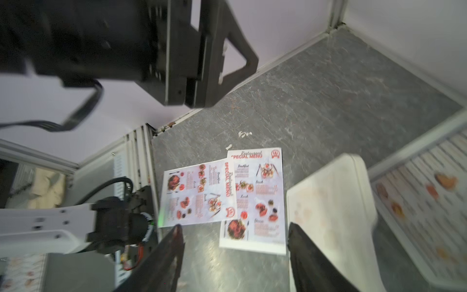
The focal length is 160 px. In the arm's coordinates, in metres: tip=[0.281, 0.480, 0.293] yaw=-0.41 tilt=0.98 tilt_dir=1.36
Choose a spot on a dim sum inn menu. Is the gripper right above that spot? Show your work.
Dim sum inn menu: pixel (255, 232)
Going straight down, the gripper lands at: (273, 236)
Error right in the picture ≈ -0.035 m
Error up in the picture ≈ 0.006 m
Picture right, in the arm's axes = (cos(yaw), sin(yaw)) = (cos(-0.41), sin(-0.41)) = (0.917, -0.399)
Picture up, in the arm's axes = (-sin(yaw), cos(yaw)) = (0.399, 0.917)
Move = error right × picture right + error up × picture up = -0.035 × (0.917, -0.399) + 0.006 × (0.399, 0.917) = (-0.030, 0.019) m
New position = tip + move = (0.281, 0.480) + (-0.030, 0.019) = (0.251, 0.499) m
Length of the move = √((-0.030)² + 0.019²) = 0.036 m
Lined up (within 0.02 m)? 0.036 ≥ 0.02, so no
